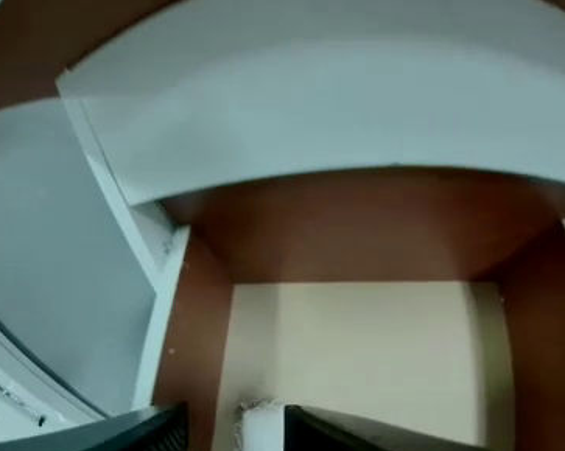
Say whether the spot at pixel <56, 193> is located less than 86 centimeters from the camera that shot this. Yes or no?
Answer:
Yes
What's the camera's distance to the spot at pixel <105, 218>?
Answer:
Roughly 54.0 centimeters
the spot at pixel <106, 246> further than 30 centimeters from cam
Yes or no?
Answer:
Yes
